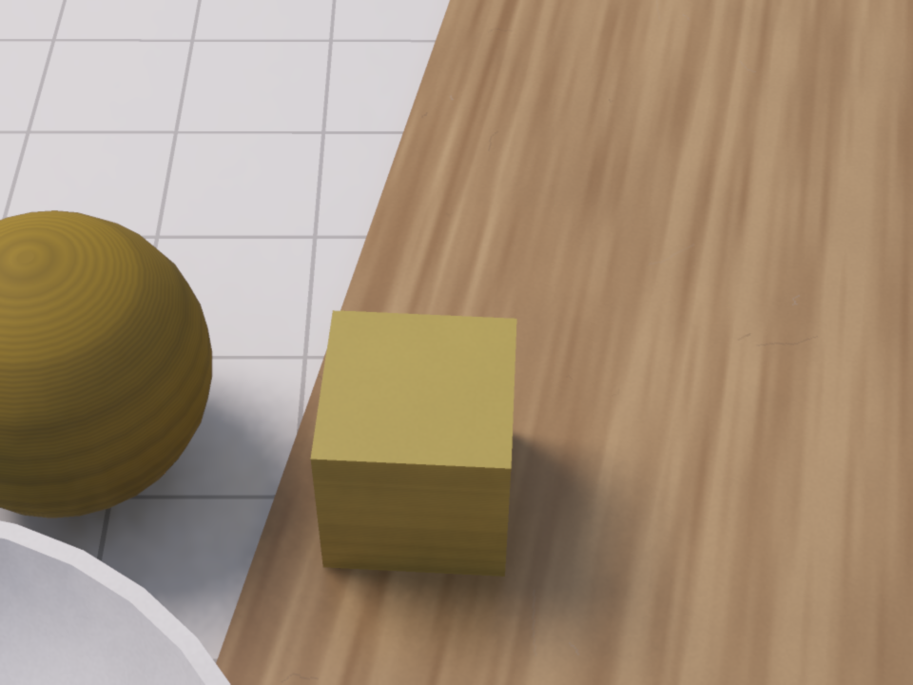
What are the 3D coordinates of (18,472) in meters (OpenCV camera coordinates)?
(-0.075, 0.022, 0.255)

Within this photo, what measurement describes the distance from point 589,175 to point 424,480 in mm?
119

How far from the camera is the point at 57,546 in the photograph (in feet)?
0.772

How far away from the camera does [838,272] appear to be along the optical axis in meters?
0.329

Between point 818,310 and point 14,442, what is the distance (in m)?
0.170

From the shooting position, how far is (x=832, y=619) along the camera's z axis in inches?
10.69

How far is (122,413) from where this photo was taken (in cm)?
25.5

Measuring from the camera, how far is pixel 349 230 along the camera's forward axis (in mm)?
340

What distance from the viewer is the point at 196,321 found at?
0.271m

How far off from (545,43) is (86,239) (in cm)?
16.0

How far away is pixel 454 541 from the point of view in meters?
0.269

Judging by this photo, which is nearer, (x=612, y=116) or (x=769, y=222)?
(x=769, y=222)

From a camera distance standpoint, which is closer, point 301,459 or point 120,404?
point 120,404

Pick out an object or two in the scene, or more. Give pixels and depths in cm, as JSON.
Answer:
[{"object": "cube", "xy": [415, 442], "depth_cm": 25.5}]

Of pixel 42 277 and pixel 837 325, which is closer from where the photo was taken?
pixel 42 277

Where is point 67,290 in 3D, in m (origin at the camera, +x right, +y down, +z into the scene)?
(-0.066, -0.009, 0.252)

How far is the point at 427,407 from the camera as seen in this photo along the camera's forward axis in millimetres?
260

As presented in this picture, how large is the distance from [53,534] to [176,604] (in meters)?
0.030
